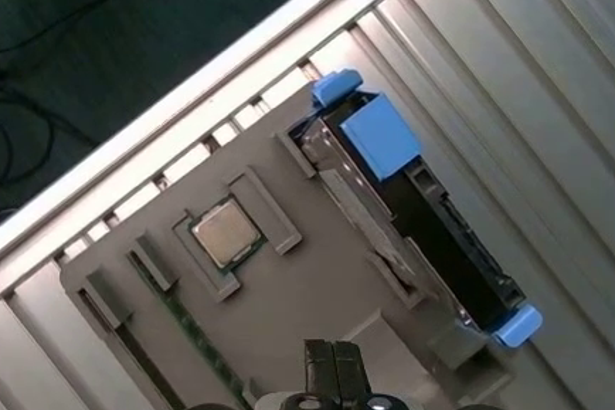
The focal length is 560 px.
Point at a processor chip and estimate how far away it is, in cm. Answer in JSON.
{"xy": [226, 230], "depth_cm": 34.3}
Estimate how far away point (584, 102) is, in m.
0.372
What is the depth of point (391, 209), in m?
0.208
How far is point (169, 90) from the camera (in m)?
1.183
